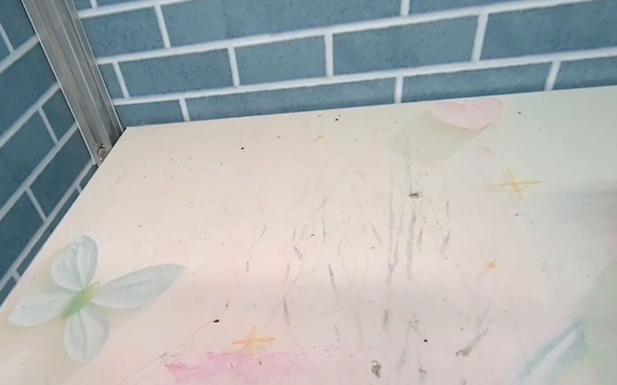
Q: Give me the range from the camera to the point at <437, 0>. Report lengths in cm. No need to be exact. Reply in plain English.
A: Approximately 39 centimetres.
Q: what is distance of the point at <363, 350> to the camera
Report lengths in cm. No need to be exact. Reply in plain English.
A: 21 centimetres from the camera.
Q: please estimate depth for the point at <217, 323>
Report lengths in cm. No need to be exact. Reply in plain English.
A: About 23 centimetres.
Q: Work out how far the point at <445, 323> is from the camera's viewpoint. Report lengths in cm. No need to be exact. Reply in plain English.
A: 22 centimetres or so.
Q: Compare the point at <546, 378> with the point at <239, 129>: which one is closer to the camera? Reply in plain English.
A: The point at <546, 378>, by the look of it.
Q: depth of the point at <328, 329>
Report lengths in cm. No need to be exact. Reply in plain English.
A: Its depth is about 22 centimetres.
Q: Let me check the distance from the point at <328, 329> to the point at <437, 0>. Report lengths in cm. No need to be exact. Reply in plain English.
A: Best guess: 27 centimetres.
